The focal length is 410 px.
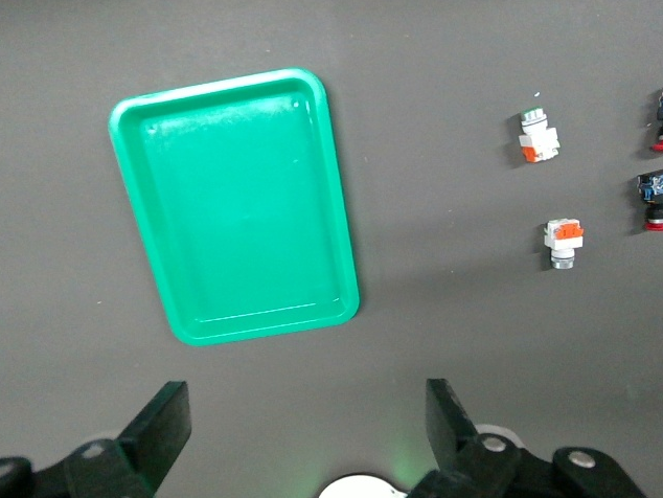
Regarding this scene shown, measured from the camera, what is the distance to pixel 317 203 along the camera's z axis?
538mm

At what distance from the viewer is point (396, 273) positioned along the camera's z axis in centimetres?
56.8

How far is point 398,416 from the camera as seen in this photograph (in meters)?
0.634

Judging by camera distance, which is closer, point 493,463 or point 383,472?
point 493,463

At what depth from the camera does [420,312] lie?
0.584 metres

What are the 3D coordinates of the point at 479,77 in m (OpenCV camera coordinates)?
(0.183, -0.211, 0.497)

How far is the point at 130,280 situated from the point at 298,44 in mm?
388

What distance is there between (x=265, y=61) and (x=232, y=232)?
22.0 cm

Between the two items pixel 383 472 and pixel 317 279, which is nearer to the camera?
pixel 317 279

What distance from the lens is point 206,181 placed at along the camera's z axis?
0.530 m

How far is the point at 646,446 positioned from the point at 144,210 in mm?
851

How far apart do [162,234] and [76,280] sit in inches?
6.04

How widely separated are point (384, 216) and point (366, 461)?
411 millimetres

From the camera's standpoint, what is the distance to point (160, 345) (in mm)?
599

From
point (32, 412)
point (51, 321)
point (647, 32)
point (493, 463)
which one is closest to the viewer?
point (493, 463)

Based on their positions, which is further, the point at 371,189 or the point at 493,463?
the point at 371,189

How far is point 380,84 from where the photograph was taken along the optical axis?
499mm

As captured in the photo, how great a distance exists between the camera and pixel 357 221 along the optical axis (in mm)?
547

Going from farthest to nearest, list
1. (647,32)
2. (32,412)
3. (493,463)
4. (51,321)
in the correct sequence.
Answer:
(32,412) > (51,321) > (647,32) > (493,463)

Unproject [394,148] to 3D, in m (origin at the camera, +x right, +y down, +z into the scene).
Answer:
(0.081, -0.129, 0.520)

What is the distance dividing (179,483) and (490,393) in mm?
533

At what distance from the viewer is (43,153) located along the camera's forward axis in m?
0.521

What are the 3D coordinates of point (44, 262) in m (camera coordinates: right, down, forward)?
(-0.399, 0.018, 0.562)
